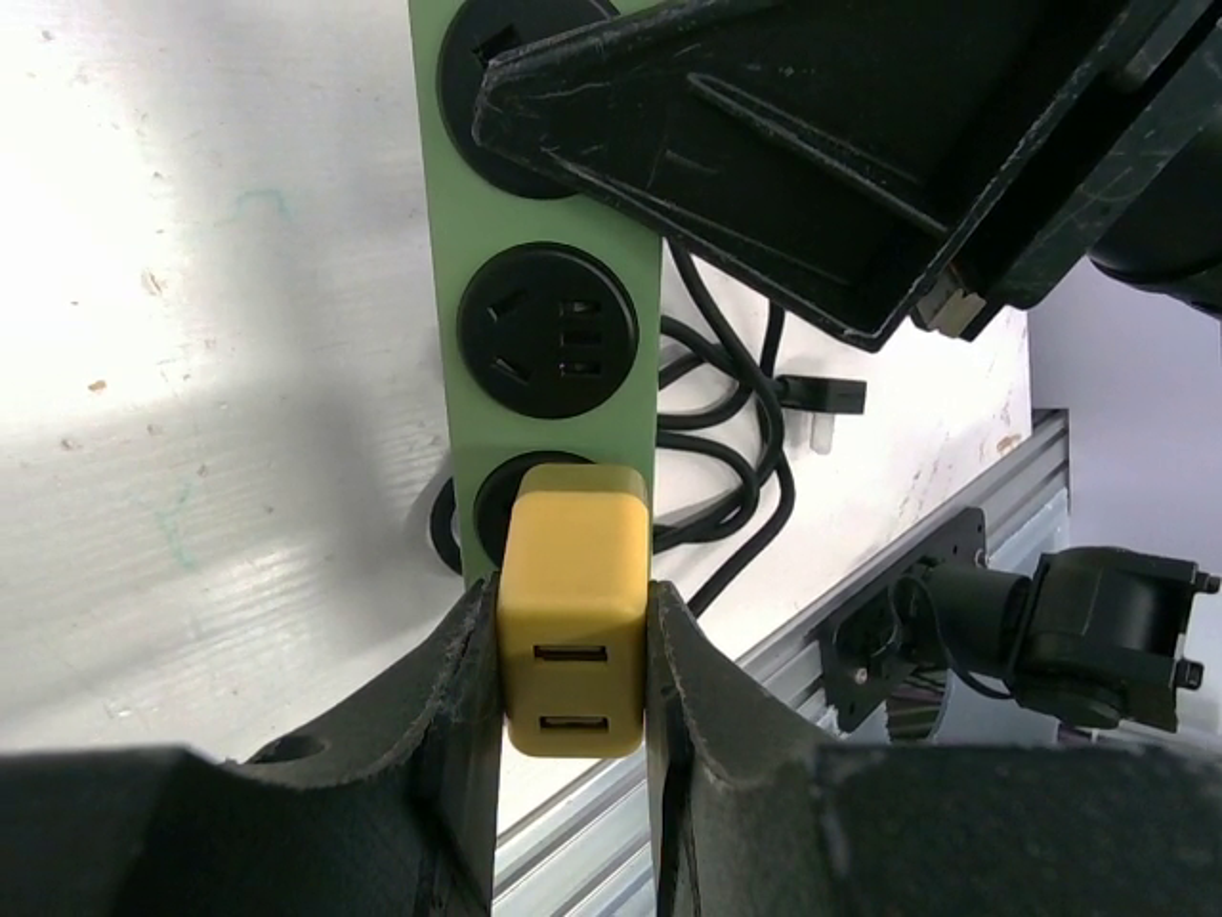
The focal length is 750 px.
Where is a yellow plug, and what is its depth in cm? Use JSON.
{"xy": [575, 572], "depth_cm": 12.4}
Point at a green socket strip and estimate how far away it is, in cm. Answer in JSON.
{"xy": [478, 220], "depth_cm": 13.3}
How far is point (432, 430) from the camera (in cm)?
24.4
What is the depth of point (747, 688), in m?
0.089
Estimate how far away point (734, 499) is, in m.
0.344
